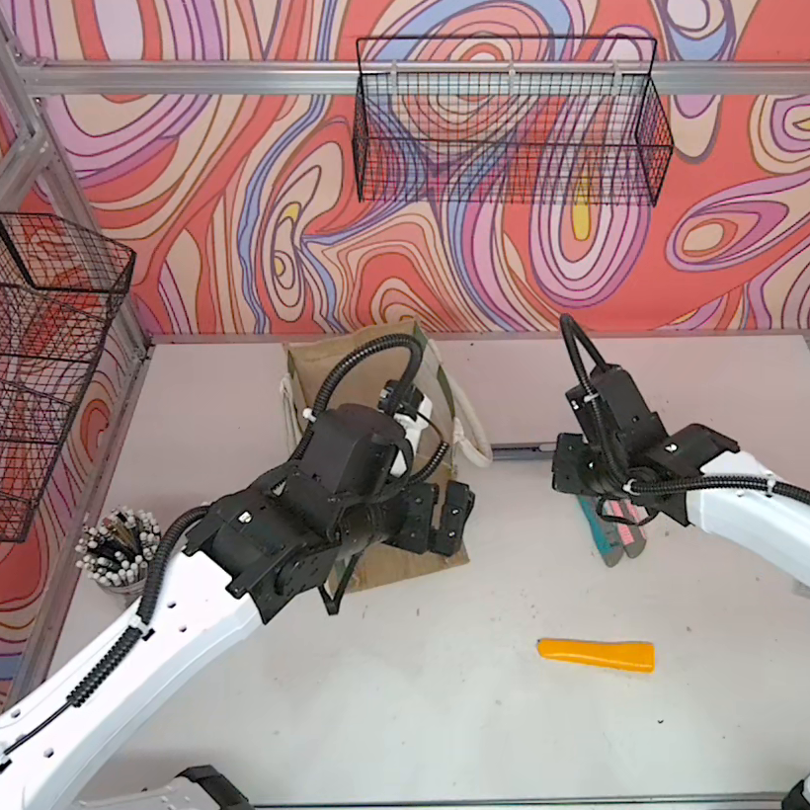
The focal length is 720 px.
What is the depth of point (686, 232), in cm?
112.1
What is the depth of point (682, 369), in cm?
124.4
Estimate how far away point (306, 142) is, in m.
0.999
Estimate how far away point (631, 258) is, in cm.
115.3
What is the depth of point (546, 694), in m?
0.862
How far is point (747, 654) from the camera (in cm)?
89.0
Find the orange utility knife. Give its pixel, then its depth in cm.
(608, 655), 88.1 cm
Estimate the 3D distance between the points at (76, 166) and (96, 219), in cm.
8.0
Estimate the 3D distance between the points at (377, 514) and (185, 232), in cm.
71.0
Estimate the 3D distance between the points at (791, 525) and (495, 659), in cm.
45.9
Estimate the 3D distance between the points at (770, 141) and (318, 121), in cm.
62.4
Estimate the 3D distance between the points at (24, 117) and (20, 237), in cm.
15.1
